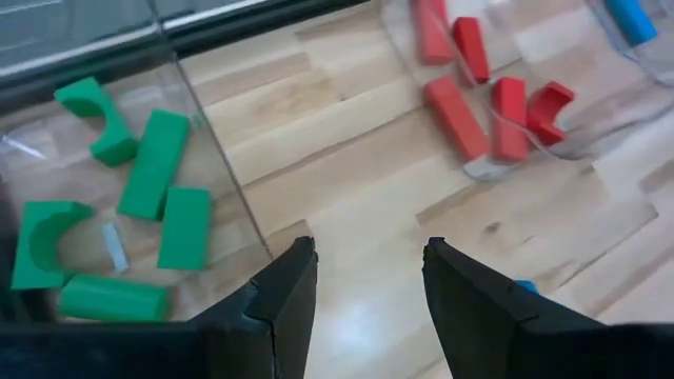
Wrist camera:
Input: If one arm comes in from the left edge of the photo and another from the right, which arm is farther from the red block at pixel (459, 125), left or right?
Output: Left.
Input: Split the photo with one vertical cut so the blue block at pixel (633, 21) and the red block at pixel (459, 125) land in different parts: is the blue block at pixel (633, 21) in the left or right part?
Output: Right.
